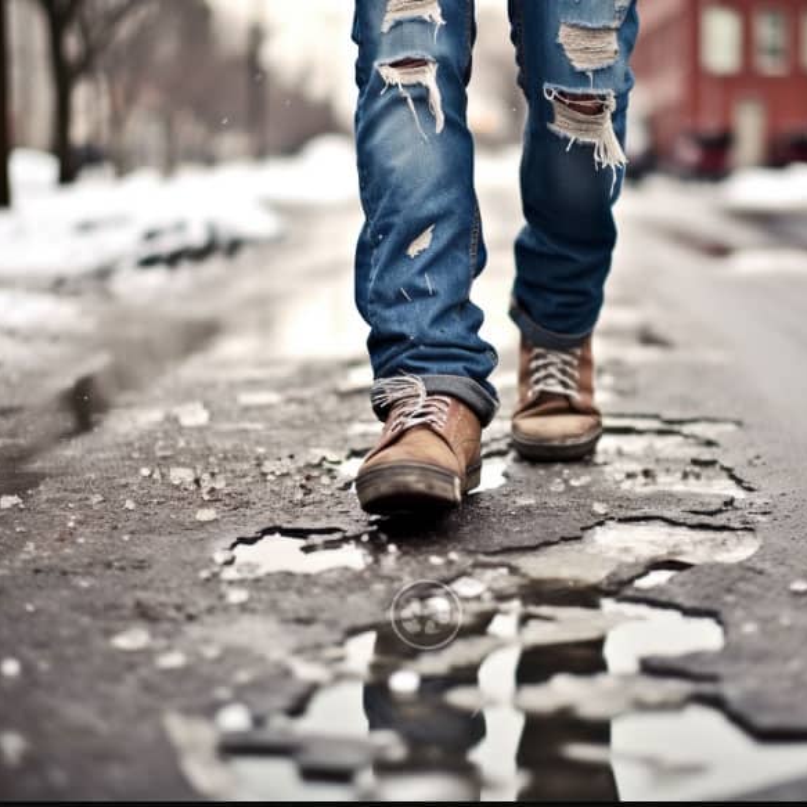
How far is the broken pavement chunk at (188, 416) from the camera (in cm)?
339.5
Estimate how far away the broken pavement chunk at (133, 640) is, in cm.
171.8
